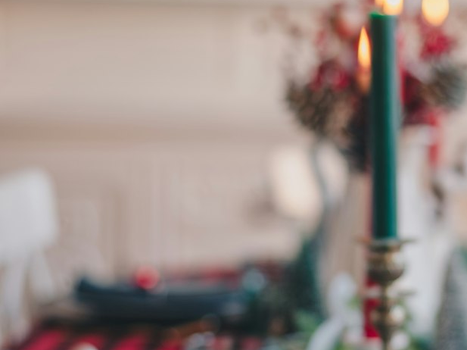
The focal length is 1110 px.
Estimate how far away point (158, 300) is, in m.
1.707
